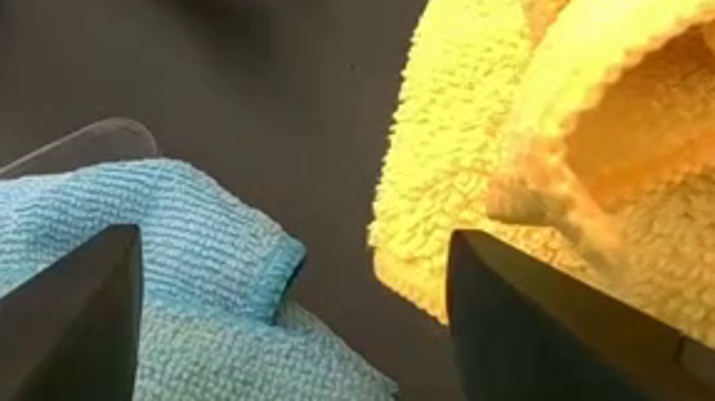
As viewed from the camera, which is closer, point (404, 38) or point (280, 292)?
point (280, 292)

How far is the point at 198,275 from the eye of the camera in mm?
153

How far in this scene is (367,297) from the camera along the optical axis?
276 mm

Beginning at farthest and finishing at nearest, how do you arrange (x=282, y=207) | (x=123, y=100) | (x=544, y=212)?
(x=123, y=100) → (x=282, y=207) → (x=544, y=212)

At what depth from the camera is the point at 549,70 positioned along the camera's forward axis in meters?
0.08

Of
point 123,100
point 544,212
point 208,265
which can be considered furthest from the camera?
point 123,100

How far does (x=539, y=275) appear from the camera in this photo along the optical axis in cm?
9.5

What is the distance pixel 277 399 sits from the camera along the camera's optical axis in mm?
136

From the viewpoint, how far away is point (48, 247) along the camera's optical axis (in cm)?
15.8

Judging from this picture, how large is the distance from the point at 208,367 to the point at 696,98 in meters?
0.09

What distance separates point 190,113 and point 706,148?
328mm

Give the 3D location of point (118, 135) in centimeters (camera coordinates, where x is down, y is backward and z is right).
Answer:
(-3.4, -41.3, -12.7)

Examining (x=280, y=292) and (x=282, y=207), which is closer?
(x=280, y=292)

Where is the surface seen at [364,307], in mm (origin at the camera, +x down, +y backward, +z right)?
(35, -277, 1)

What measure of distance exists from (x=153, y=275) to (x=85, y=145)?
294mm

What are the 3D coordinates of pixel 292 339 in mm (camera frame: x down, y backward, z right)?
(25, -147, -12)

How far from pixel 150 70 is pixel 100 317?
0.38 meters

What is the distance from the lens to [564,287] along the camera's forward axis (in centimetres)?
9.2

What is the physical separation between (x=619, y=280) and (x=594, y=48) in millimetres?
36

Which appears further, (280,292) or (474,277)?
(280,292)

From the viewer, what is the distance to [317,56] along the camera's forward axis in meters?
0.36

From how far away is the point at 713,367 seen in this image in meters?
0.07

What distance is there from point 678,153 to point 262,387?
77mm
